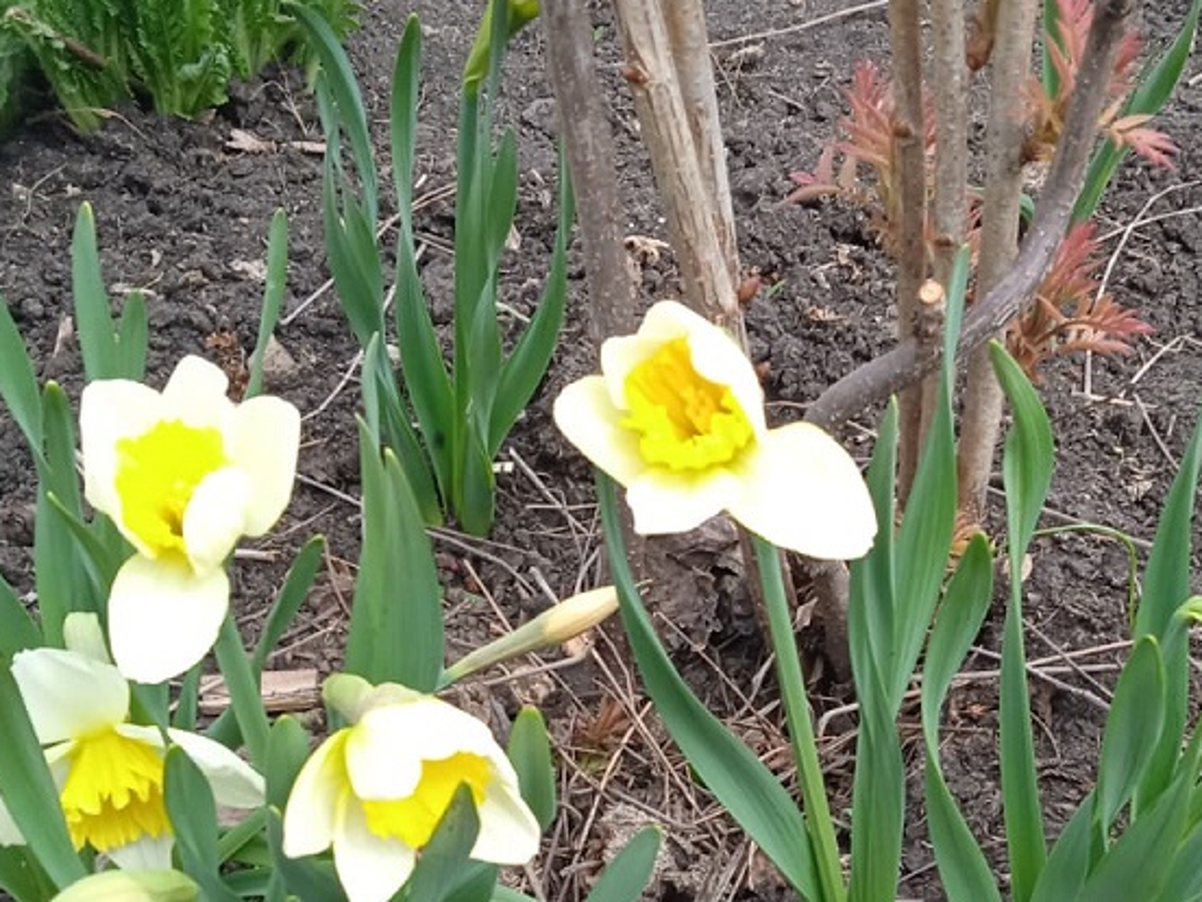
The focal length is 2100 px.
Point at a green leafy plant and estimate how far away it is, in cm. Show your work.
Location: (408, 349)
Edges: (414, 20), (471, 532)
Size in the image = sqrt((471 - 414)^2 + (532 - 20)^2) = 515 px
Physical size ≈ 20.0 cm
Depth = focal length * physical size / size in the image = 2100 * 20.0 / 515 = 81.6 cm
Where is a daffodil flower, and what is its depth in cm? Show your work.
Location: (710, 441)
Edges: (591, 373), (872, 541)
Size in the image = sqrt((872 - 591)^2 + (541 - 373)^2) = 327 px
Physical size ≈ 8.6 cm
Depth = focal length * physical size / size in the image = 2100 * 8.6 / 327 = 55.2 cm
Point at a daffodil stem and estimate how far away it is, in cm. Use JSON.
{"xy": [806, 752], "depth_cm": 65.0}
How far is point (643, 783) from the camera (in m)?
0.808
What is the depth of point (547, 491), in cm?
92.0
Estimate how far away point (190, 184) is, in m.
1.070
